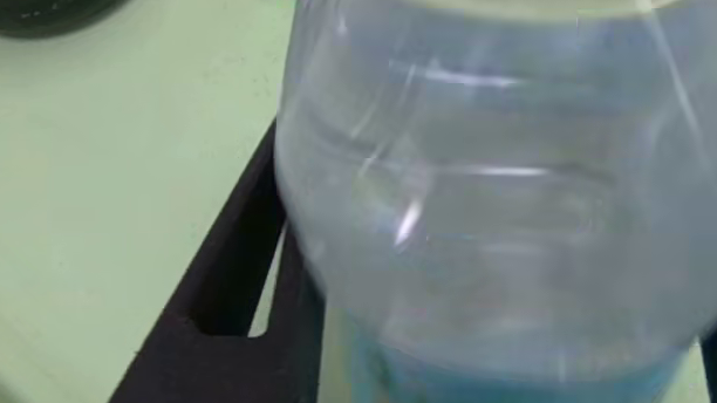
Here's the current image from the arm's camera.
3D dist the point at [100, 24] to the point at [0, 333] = 11.0 centimeters
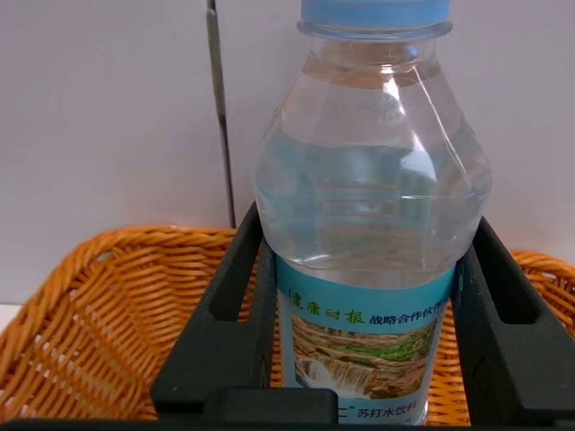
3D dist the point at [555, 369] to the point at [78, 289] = 21.7 centimeters
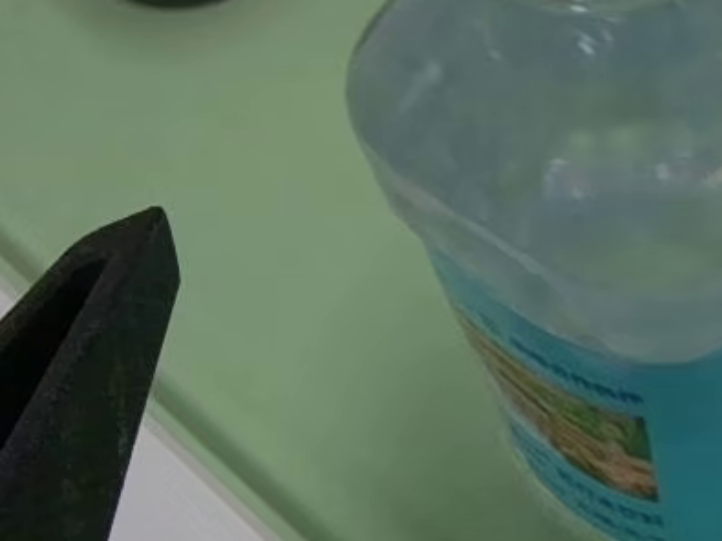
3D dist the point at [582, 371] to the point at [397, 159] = 3.5 centimeters
